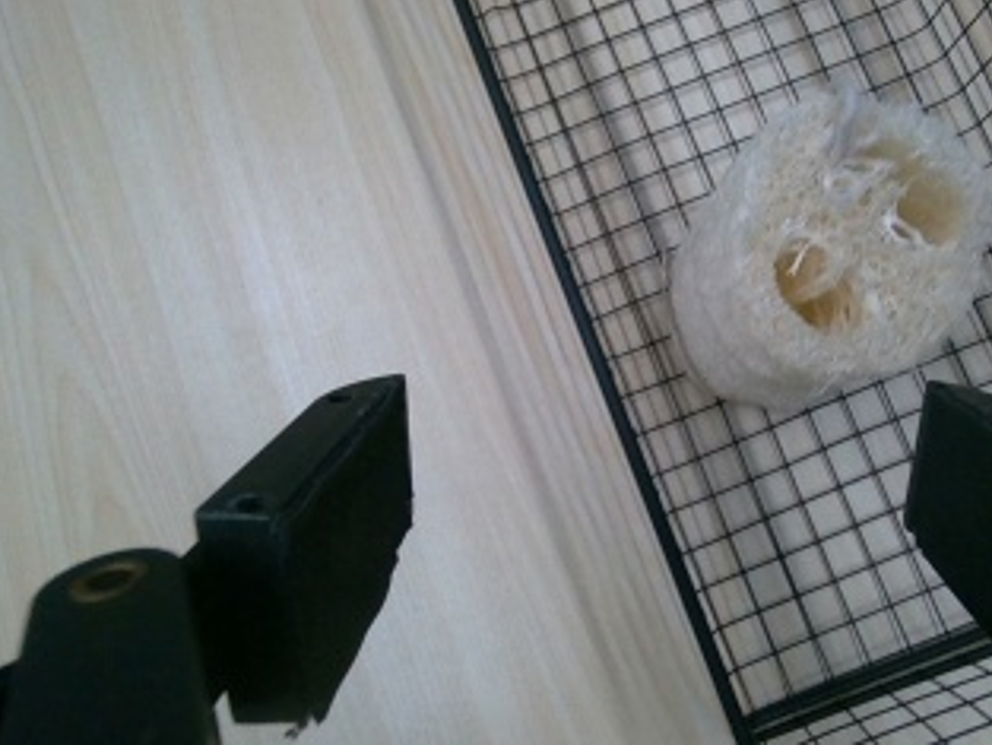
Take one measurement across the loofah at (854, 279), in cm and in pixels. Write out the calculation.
Actual size ≈ 6.0 cm
Edges: (726, 171), (937, 349)
Size in the image = √((937 - 726)² + (349 - 171)²) = 276 px
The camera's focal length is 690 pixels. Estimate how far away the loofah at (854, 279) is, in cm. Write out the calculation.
Depth = focal length × actual size / size in the image = 690 × 6.0 / 276 = 15.0 cm
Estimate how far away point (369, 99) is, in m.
0.243
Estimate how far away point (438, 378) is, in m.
0.230
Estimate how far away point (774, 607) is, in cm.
21.6
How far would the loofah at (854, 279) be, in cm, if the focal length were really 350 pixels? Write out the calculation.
Depth = focal length × actual size / size in the image = 350 × 6.0 / 276 = 7.6 cm
